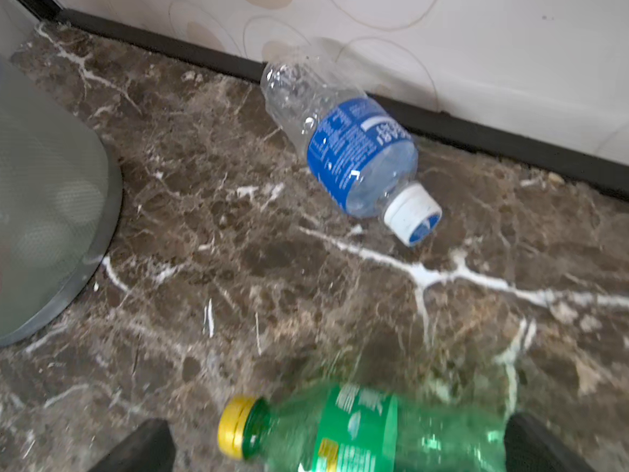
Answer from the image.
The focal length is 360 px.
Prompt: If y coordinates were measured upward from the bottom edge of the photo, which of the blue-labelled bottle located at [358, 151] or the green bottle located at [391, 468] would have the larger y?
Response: the blue-labelled bottle

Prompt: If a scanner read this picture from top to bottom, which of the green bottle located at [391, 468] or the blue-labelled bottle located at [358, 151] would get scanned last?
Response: the green bottle

